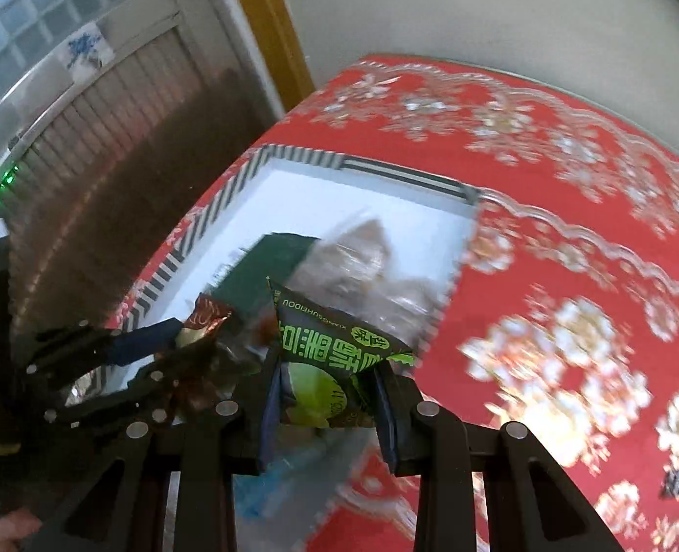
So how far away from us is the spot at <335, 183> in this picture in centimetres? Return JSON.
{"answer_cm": 28.5}
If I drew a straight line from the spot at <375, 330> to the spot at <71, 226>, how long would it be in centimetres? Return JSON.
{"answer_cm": 49.8}
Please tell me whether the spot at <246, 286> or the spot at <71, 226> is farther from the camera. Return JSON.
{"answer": "spot at <71, 226>"}
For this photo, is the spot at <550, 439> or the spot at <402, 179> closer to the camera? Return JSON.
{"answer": "spot at <550, 439>"}
